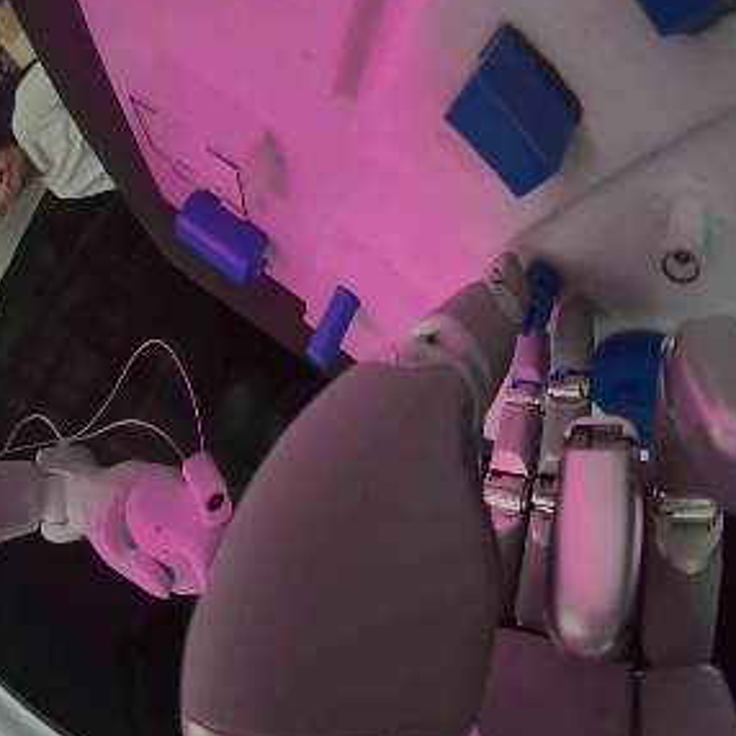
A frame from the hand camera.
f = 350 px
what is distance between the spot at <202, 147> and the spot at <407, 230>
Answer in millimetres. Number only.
95
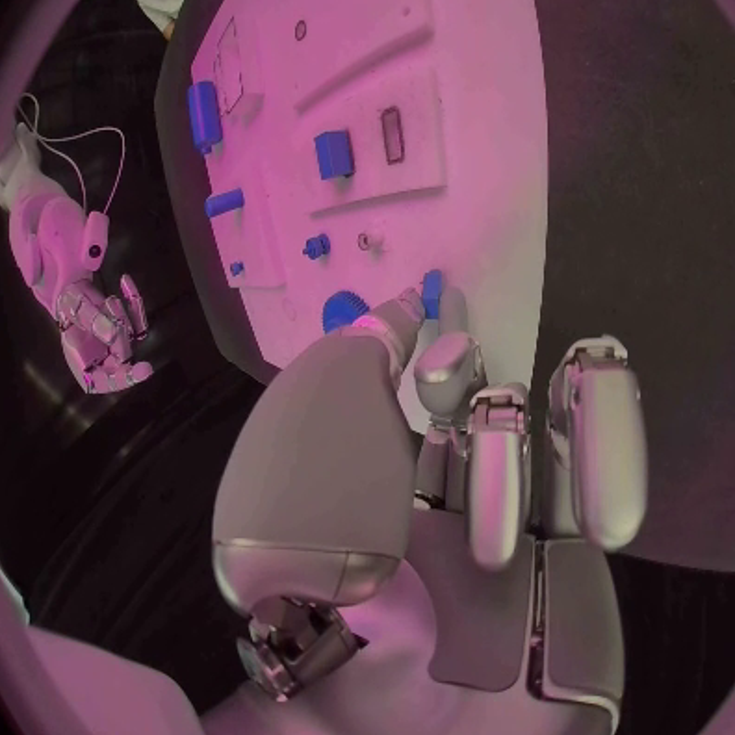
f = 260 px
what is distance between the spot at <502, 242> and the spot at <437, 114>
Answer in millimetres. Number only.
62
